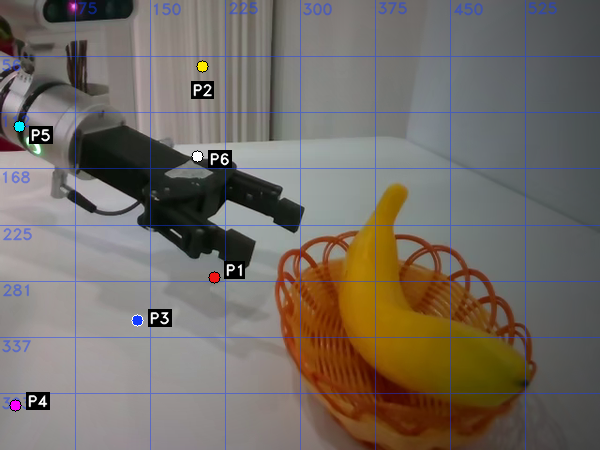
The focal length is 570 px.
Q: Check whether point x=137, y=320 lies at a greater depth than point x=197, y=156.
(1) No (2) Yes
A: (1) No
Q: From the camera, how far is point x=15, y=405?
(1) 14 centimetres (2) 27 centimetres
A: (2) 27 centimetres
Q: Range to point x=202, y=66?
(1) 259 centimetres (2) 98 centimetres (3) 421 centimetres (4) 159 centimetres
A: (4) 159 centimetres
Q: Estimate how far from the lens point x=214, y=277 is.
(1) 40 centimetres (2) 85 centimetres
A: (1) 40 centimetres
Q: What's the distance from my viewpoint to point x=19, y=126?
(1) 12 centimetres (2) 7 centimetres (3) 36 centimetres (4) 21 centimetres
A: (3) 36 centimetres
